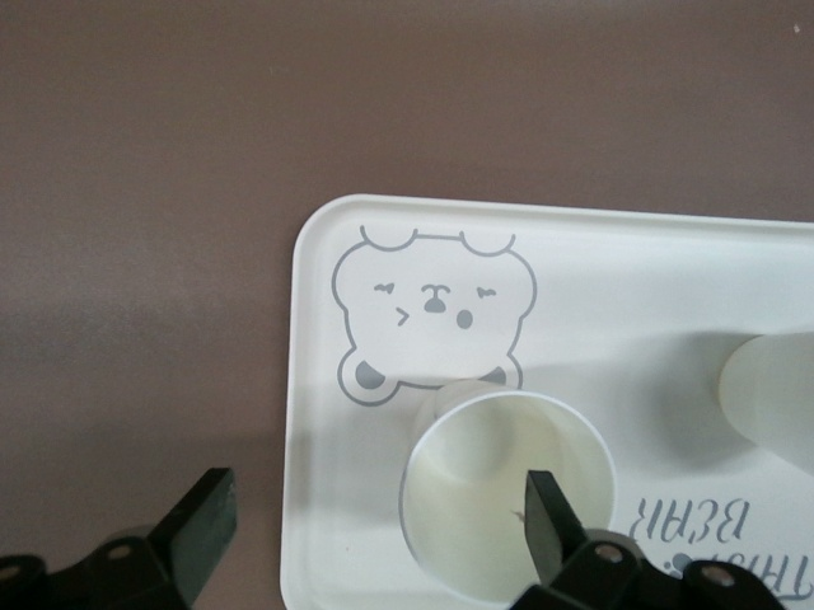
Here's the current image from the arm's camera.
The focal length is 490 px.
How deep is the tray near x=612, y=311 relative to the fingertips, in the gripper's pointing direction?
9.6 cm
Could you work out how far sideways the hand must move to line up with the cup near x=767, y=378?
Right 17.5 cm
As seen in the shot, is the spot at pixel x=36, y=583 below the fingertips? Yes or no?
Yes
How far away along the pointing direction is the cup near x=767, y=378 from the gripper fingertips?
6.5 cm
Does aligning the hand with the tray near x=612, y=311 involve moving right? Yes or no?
Yes
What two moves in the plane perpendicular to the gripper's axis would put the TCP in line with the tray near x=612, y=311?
Right 11.5 cm and up 5.3 cm
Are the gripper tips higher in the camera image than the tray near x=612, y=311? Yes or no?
No
